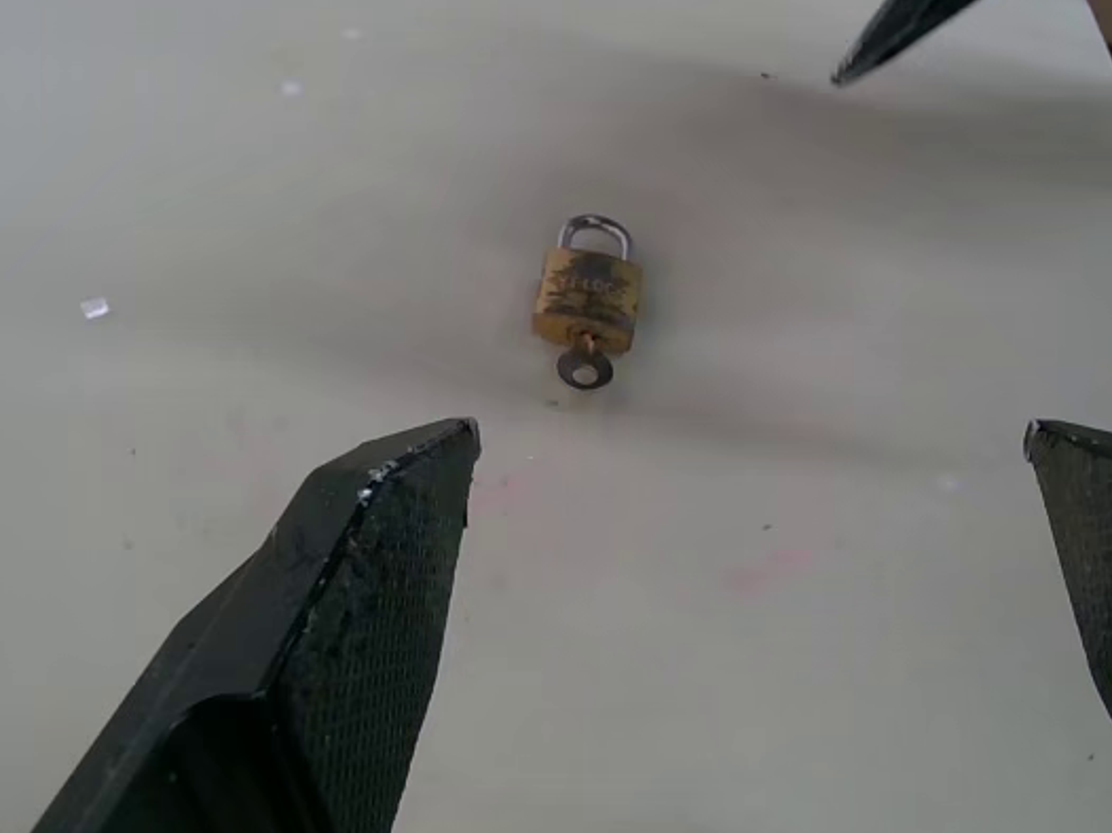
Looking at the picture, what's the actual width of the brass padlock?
22 millimetres.
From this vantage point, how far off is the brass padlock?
182 millimetres.
